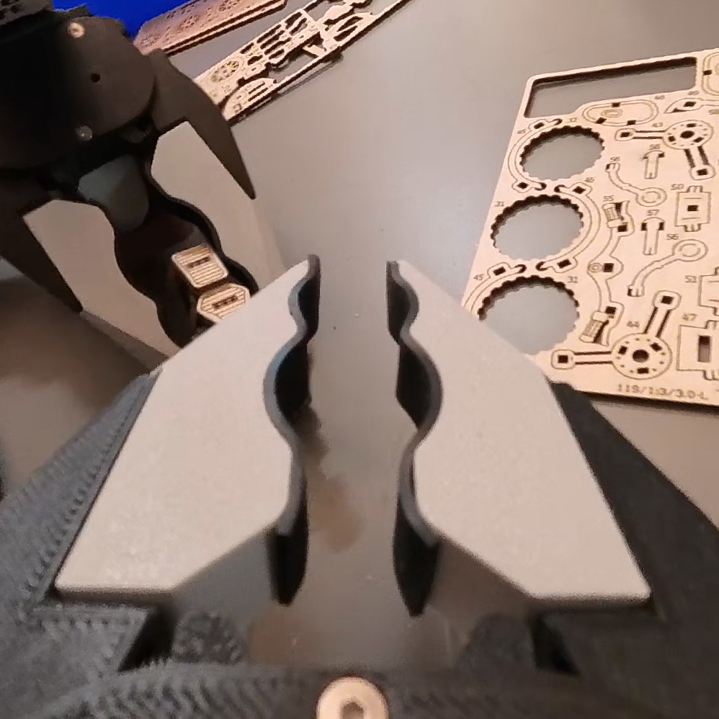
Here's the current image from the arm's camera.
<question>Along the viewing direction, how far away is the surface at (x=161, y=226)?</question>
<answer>about 27.0 centimetres</answer>
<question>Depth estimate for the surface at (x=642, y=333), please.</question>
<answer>about 17.9 centimetres</answer>
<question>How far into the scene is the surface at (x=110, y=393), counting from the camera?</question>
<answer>about 26.7 centimetres</answer>
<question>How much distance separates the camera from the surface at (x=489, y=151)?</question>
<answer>about 25.6 centimetres</answer>
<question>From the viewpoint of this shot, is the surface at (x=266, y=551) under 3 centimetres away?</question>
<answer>no</answer>
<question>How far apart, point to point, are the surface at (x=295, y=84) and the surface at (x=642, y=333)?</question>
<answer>about 28.2 centimetres</answer>
